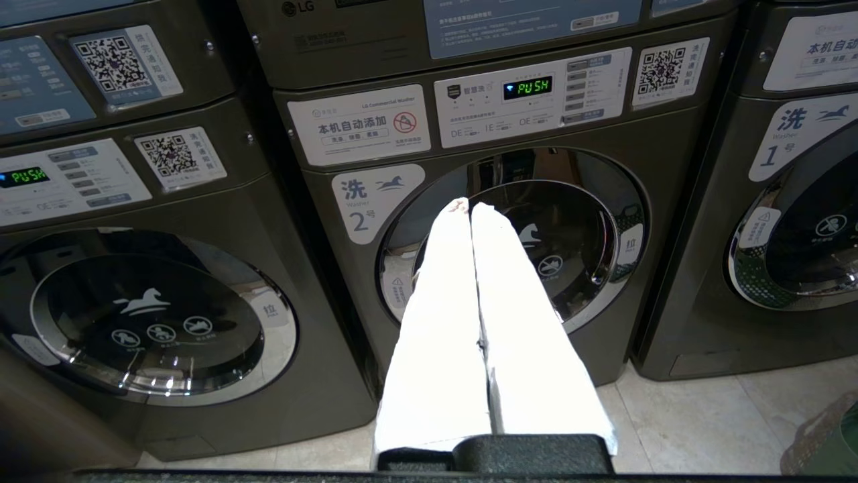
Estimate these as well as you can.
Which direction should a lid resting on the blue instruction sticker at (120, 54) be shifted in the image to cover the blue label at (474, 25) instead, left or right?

right

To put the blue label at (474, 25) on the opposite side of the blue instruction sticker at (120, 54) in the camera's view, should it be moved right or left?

left

